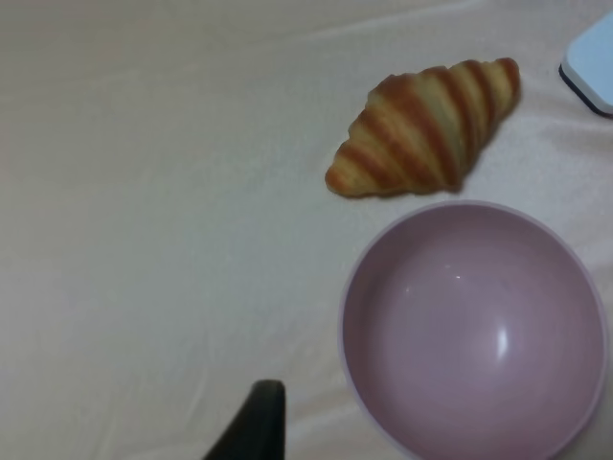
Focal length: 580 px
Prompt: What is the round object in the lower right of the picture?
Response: a pinkish-purple bowl

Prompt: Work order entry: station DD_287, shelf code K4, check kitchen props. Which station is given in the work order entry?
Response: DD_287

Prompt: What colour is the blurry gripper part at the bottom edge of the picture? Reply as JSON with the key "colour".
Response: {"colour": "black"}

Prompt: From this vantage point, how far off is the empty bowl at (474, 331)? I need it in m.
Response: About 0.366 meters

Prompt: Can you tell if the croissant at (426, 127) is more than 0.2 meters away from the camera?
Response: Yes

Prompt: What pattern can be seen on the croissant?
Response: It has darker brown stripes across a golden surface.

